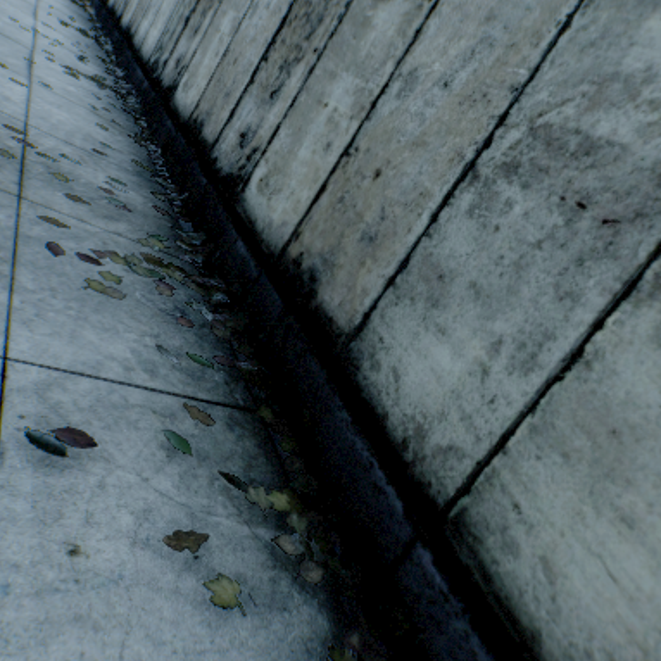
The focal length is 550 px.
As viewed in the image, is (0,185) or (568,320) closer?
(568,320)

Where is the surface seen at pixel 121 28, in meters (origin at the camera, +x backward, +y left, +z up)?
(-12.91, 4.64, 6.87)

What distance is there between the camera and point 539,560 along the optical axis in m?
1.99

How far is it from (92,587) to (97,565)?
0.29 ft

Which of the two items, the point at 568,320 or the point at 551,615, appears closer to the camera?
the point at 551,615

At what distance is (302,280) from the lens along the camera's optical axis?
3822mm

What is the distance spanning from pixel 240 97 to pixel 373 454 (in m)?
4.44

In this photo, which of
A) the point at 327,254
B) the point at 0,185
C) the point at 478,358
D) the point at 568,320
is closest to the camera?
the point at 568,320

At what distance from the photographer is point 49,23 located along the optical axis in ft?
36.5

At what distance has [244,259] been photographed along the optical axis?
4523mm

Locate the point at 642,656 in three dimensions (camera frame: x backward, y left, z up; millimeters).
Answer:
(-1648, -976, -1012)

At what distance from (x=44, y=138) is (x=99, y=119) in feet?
6.33

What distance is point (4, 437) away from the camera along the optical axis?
2257mm

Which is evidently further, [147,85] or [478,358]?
[147,85]

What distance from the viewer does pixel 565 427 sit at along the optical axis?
6.72ft

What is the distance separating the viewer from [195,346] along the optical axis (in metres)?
3.65

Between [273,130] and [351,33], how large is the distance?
3.49ft

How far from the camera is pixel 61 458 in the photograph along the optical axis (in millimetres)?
2316

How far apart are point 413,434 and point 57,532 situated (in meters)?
1.48

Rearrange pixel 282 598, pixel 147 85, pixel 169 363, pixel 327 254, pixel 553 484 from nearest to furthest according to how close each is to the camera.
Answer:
1. pixel 553 484
2. pixel 282 598
3. pixel 169 363
4. pixel 327 254
5. pixel 147 85

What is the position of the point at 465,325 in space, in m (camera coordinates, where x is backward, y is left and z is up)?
(-2.58, -0.65, 0.03)

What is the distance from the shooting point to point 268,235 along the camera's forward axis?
441 centimetres

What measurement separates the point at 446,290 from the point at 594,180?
859mm
